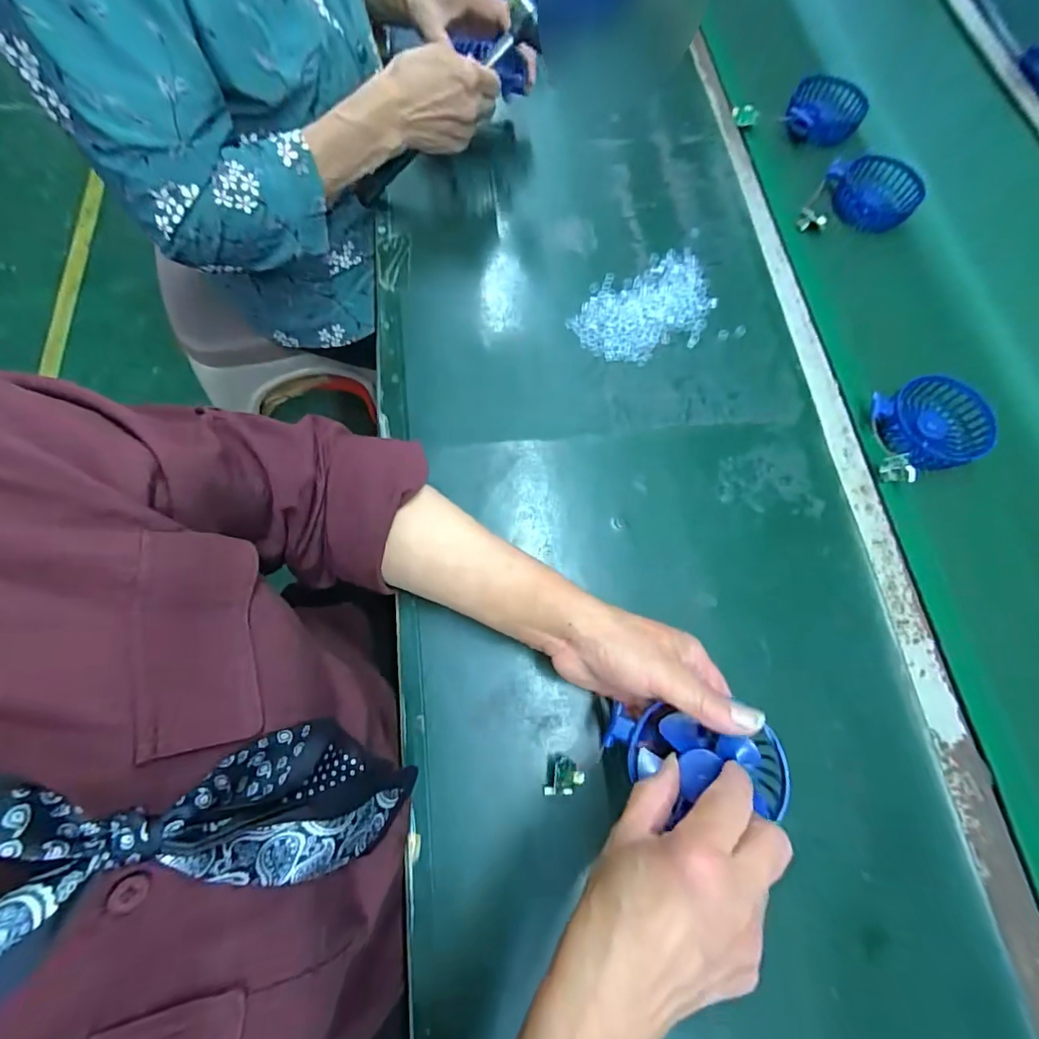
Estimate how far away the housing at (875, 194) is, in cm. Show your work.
Edges: (828, 192), (926, 192)
Real size ≈ 11.3 cm
Apparent size = 926 - 828 = 98 px
Focal length ≈ 480 px
Depth = focal length · real size / apparent size = 480 · 11.3 / 98 = 55.3 cm
